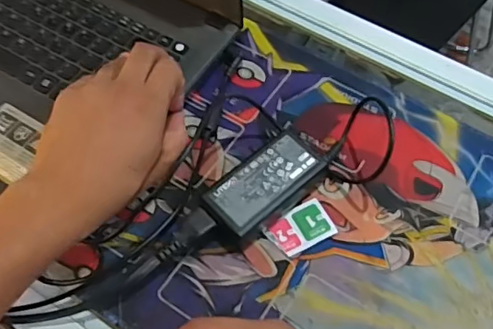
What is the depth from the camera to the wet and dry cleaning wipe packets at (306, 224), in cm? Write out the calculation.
Edges: (276, 246), (327, 212)
Actual size across the line of sight ≈ 4.7 cm
Apparent size = √((327 - 276)² + (246 - 212)²) = 61 px
Focal length ≈ 540 px
Depth = focal length · actual size / apparent size = 540 · 4.7 / 61 = 41.6 cm
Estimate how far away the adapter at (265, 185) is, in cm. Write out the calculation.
Edges: (216, 223), (316, 149)
Actual size across the line of sight ≈ 9.7 cm
Apparent size = √((316 - 216)² + (223 - 149)²) = 124 px
Depth = focal length · actual size / apparent size = 540 · 9.7 / 124 = 42.2 cm
